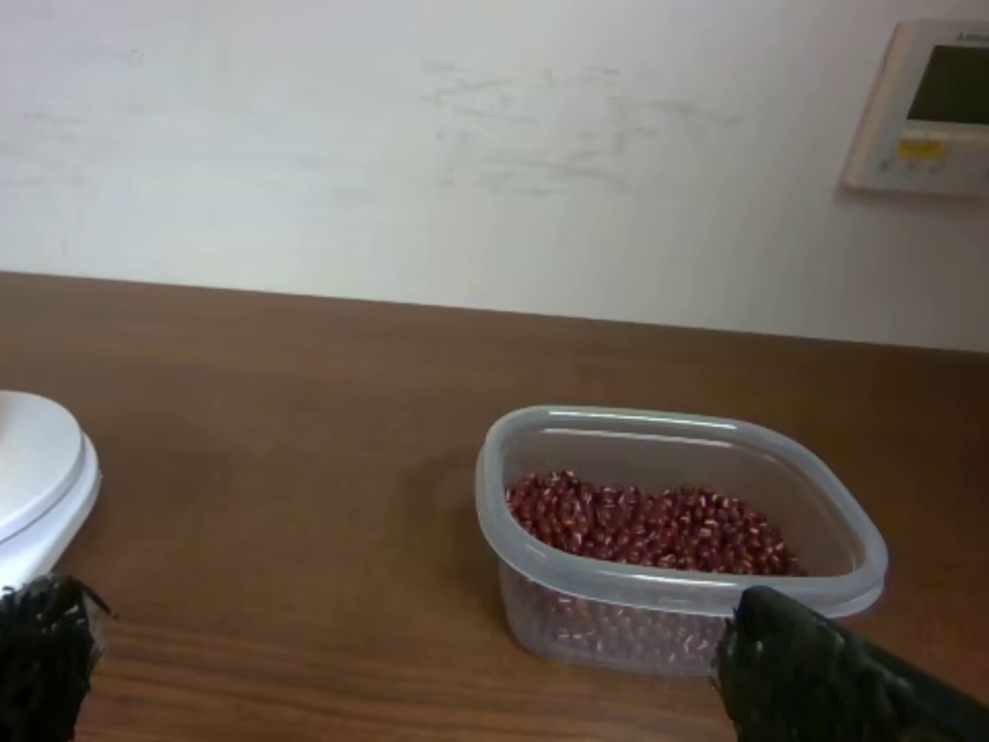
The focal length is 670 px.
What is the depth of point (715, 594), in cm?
24.3
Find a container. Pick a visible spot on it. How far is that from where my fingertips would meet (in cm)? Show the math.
Where the fingertips would meet: at (413, 615), depth ≈ 9.5 cm
Container: at (606, 615), depth ≈ 26.4 cm
Forward = object depth - fingertip depth = 26.4 - 9.5 = 16.9 cm
Right of the fingertips ≈ 7.6 cm
Down from the fingertips ≈ 6.3 cm
Total distance = sqrt(forward^2 + right^2 + down^2) = sqrt(16.9^2 + 7.6^2 + 6.3^2) = 19.6 cm
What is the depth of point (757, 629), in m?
0.09
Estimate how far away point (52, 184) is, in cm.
59.8
